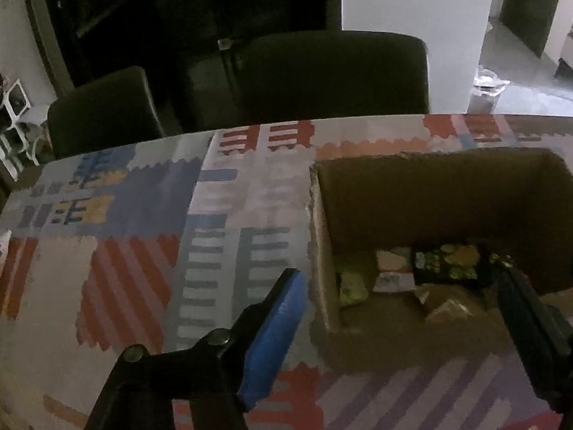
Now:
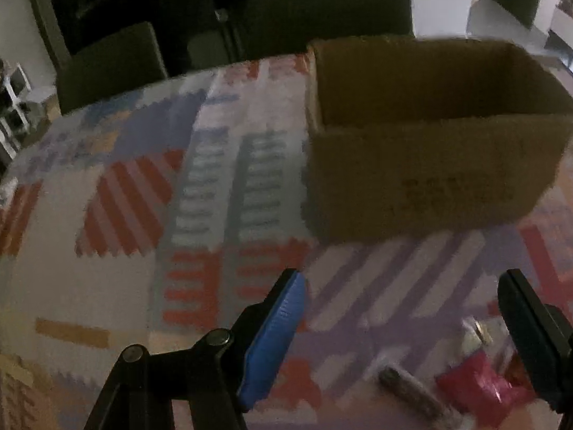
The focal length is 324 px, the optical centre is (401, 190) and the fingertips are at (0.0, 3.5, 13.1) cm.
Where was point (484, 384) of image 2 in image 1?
out of view
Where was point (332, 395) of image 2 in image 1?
out of view
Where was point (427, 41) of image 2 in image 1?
[455, 153]
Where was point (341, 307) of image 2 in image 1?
out of view
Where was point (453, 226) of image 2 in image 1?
[470, 353]
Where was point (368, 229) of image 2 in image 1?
[381, 360]
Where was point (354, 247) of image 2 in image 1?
[367, 378]
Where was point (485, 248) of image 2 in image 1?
[502, 372]
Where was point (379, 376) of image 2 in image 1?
out of view
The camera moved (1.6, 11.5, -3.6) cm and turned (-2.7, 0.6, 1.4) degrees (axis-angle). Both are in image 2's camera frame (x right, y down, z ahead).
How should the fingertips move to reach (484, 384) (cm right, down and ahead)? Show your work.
In image 1: out of view, so can't triangulate
Depth by eye ~ 21.8 cm
Right of the camera ~ 6.5 cm
Down from the camera ~ 15.4 cm
Offset = (right, down, depth) - fingertips = (6.5, 15.4, 21.8) - (0.0, 3.5, 13.1) = (6.5, 11.9, 8.7) cm
Between the fingers? no
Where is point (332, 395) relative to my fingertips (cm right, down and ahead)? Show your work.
In image 1: out of view, so can't triangulate
Depth by eye ~ 23.5 cm
Right of the camera ~ -6.0 cm
Down from the camera ~ 17.8 cm
Offset = (right, down, depth) - fingertips = (-6.0, 17.8, 23.5) - (0.0, 3.5, 13.1) = (-6.0, 14.3, 10.4) cm
Between the fingers? no
